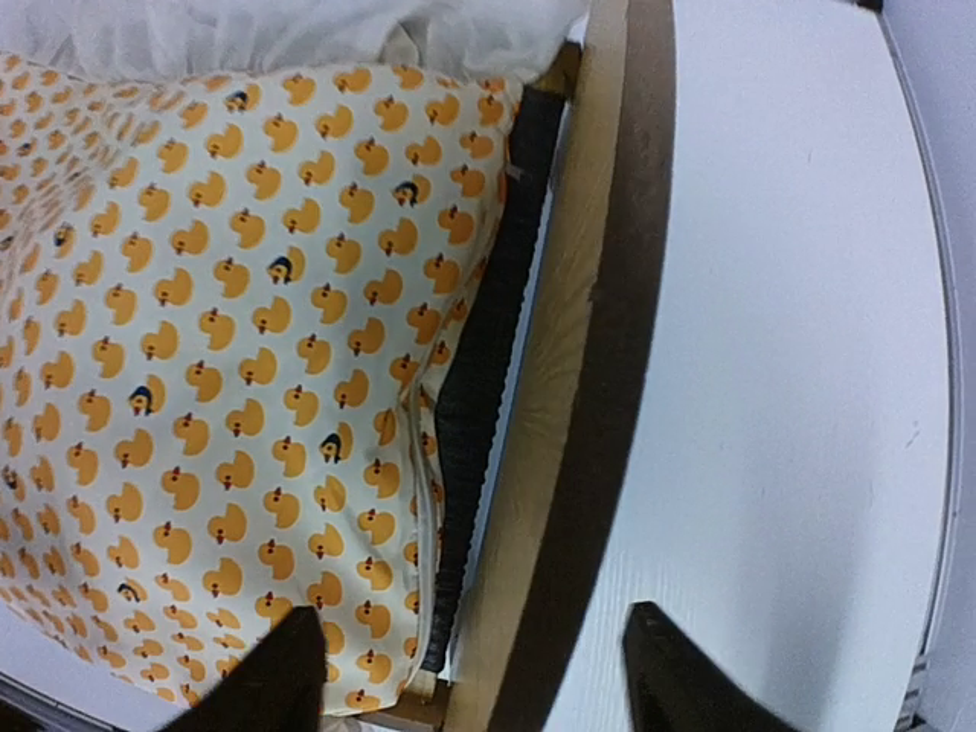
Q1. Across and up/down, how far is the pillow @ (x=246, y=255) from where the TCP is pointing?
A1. 9.4 centimeters to the left / 4.0 centimeters up

